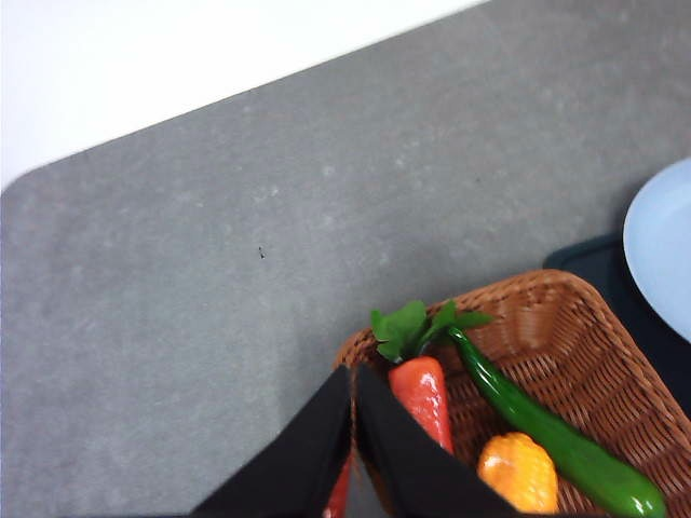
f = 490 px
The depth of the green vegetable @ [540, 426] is three hundred twenty-eight millimetres.
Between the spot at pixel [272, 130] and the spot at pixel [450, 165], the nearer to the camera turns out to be the spot at pixel [450, 165].
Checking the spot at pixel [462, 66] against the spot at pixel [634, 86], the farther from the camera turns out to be the spot at pixel [462, 66].
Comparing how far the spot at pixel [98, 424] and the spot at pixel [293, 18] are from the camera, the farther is the spot at pixel [293, 18].
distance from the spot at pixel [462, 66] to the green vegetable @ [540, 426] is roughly four hundred sixty-three millimetres
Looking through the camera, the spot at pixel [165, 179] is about six hundred twenty-nine millimetres away.
